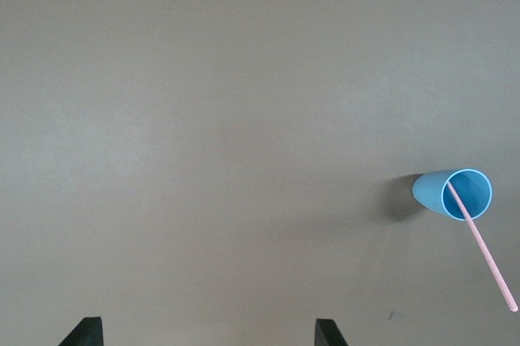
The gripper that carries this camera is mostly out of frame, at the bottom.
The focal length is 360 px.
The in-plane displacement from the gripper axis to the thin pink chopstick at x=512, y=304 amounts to 0.345 metres to the right and 0.081 metres down.
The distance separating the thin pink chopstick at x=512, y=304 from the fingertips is 0.438 metres.
